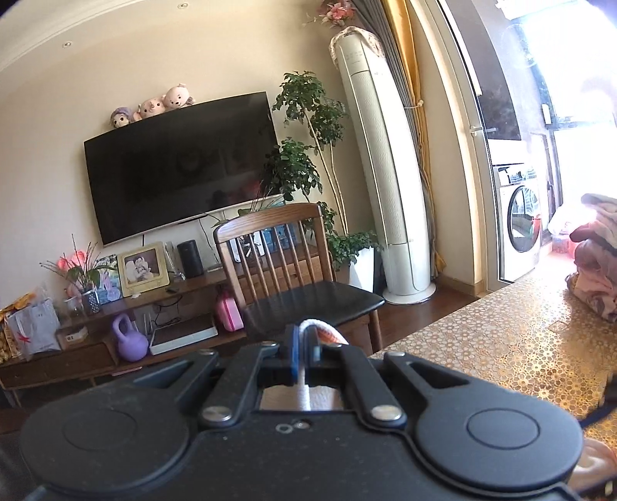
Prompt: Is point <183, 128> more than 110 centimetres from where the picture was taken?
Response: Yep

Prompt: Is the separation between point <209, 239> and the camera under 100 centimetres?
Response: Nope

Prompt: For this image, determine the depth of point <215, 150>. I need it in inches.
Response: Roughly 59.9 inches

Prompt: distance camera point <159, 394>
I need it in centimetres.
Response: Roughly 6.4 centimetres

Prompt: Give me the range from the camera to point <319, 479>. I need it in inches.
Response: Roughly 1.6 inches

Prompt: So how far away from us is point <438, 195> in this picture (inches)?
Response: Roughly 64.4 inches

